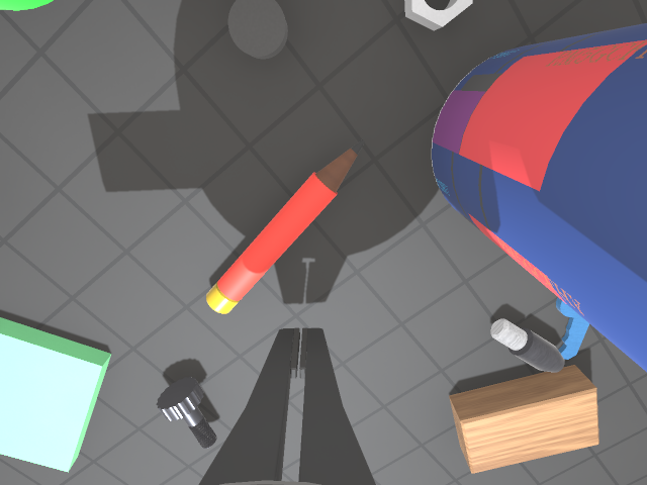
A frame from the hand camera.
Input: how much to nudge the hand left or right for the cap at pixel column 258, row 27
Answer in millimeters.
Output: 11 mm to the left
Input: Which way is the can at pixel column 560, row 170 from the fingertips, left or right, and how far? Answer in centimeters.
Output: 5.2 cm to the right
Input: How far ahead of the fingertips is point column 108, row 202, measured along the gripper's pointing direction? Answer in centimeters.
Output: Roughly 1.2 cm
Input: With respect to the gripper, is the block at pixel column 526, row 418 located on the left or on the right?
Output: Right
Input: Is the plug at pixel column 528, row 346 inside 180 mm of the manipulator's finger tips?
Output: Yep
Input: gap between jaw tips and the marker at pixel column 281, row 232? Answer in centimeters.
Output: Roughly 4.4 cm
